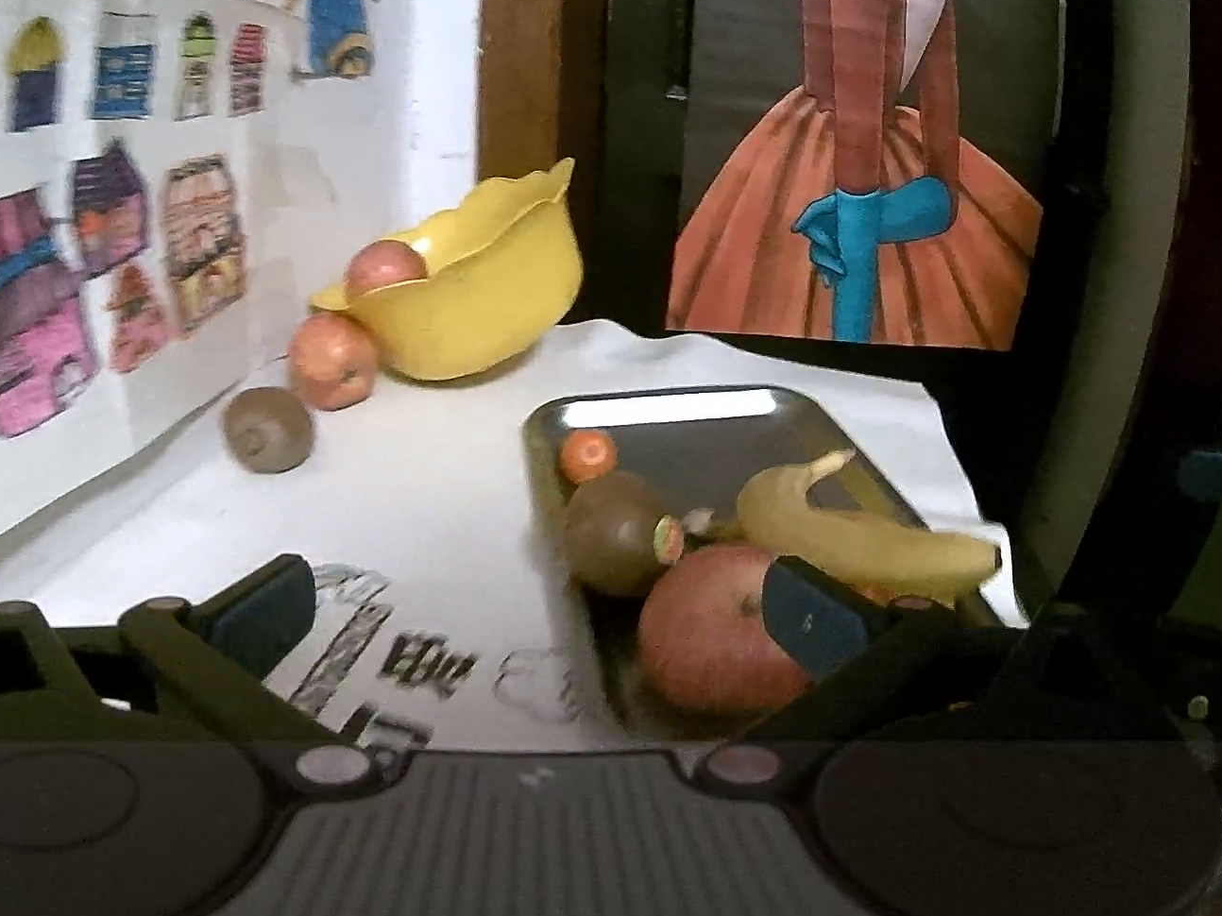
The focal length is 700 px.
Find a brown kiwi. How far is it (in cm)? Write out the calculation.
Location: (624, 535)
Opposite edges: (576, 579), (655, 492)
Size in pixels = √((655 − 576)² + (579 − 492)²) = 118 px
Physical size ≈ 5.2 cm
Depth = focal length × physical size / size in pixels = 700 × 5.2 / 118 = 30.8 cm
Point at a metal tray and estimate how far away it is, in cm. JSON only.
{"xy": [698, 442], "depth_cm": 45.5}
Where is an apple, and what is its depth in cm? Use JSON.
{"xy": [708, 654], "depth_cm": 22.9}
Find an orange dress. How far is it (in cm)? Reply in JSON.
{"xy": [745, 276], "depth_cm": 90.1}
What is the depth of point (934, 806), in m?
0.045
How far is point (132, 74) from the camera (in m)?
0.303
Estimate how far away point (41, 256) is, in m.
0.270
